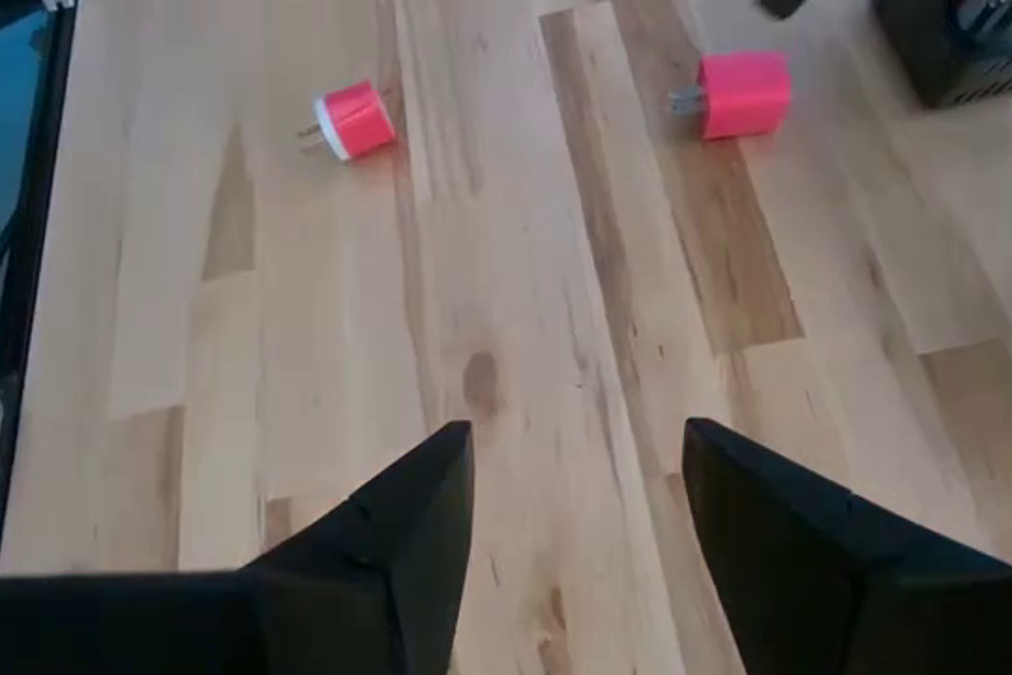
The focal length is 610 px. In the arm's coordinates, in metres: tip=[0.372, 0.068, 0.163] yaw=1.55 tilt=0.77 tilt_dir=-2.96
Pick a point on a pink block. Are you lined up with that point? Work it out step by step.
Pink block: at (743, 77)
Spot straight below the gripper: (634, 531)
Gap right in the image: about 0.067 m
Gap up in the image: about 0.208 m
Image right, in the arm's axes = (cos(yaw), sin(yaw)) = (cos(1.55), sin(1.55)) = (0.021, 1.000)
Image up, in the arm's axes = (-sin(yaw), cos(yaw)) = (-1.000, 0.021)
Move = gap right * image right + gap up * image up = 0.067 * (0.021, 1.000) + 0.208 * (-1.000, 0.021) = (-0.207, 0.071) m
Goal = tip + move = (0.372, 0.068) + (-0.207, 0.071) = (0.165, 0.139) m
Length of the move = sqrt((-0.207)^2 + 0.071^2) = 0.219 m
Lined up (within 0.02 m)? 0.219 >= 0.02, so no
